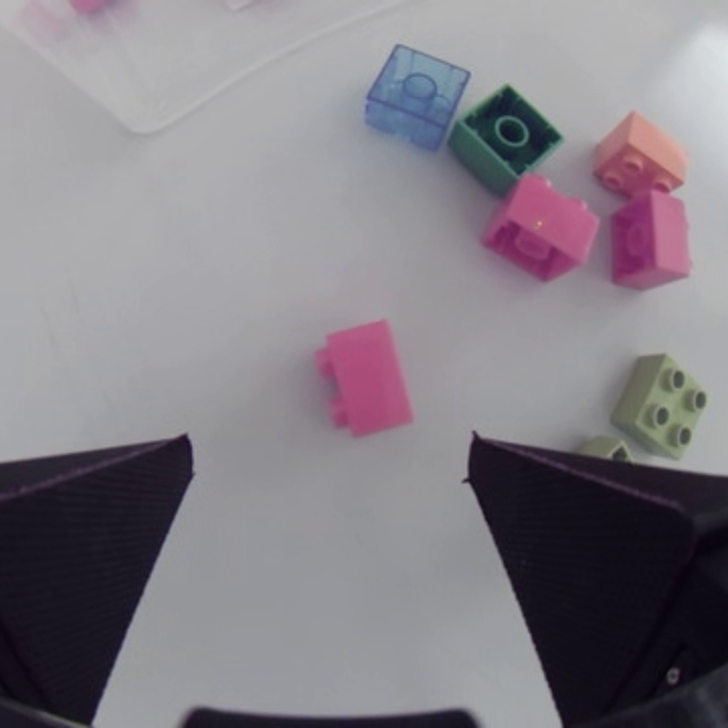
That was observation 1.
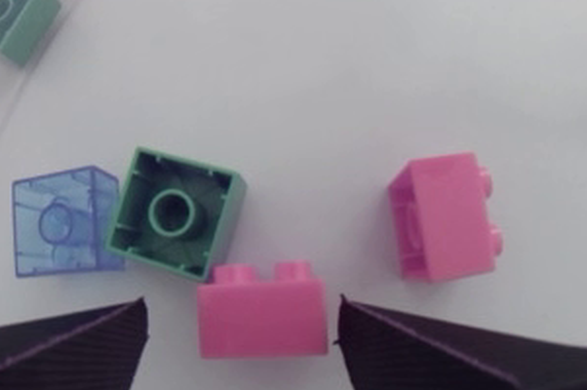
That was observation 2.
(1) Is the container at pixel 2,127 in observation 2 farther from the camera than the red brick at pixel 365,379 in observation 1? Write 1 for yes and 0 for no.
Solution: 1
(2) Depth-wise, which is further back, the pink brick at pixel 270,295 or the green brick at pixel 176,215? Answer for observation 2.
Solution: The green brick.
